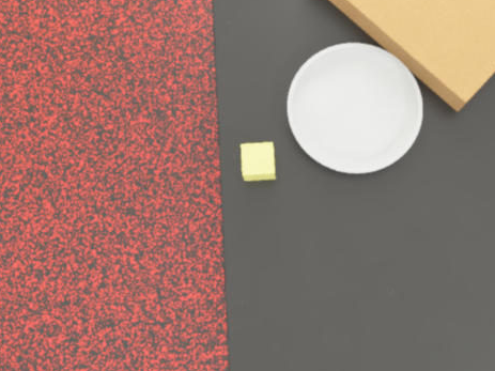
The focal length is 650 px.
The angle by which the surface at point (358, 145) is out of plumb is 90 degrees.
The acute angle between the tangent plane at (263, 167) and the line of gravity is 90 degrees.
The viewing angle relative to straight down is 11 degrees.
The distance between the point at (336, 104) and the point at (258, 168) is 12 cm.
